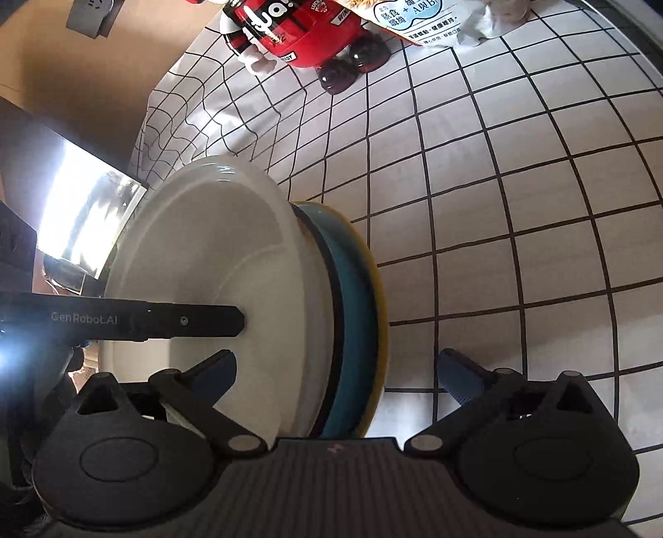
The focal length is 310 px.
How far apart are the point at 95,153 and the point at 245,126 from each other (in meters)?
0.28

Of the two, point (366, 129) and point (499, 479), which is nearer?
point (499, 479)

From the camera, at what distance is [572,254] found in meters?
0.12

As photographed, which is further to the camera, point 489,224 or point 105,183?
point 105,183

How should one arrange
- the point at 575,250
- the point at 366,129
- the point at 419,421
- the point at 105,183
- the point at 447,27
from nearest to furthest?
1. the point at 575,250
2. the point at 419,421
3. the point at 447,27
4. the point at 366,129
5. the point at 105,183

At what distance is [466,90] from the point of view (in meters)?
0.19

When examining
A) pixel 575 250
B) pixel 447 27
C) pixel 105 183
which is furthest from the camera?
pixel 105 183

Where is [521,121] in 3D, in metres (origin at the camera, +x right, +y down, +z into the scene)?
(0.117, -0.099, 0.152)

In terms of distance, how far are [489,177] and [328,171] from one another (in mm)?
145

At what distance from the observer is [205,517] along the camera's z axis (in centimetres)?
3.4

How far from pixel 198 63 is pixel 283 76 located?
14.3 cm

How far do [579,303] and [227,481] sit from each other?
0.15 m

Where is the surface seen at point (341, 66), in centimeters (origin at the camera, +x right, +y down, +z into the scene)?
(0.4, -22.4, 27.3)

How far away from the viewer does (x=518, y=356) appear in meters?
0.13

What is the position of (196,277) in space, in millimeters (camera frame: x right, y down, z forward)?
(-87, 0, 179)

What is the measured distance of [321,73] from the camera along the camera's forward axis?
284 millimetres

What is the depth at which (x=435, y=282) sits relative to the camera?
16.8 cm

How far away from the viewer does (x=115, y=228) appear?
0.59 meters

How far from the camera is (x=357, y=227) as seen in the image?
22.0 cm

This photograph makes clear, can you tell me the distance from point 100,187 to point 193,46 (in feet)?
1.08

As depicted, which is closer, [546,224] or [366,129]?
[546,224]

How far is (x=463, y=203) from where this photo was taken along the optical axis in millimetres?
169

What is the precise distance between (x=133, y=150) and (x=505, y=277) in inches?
24.58
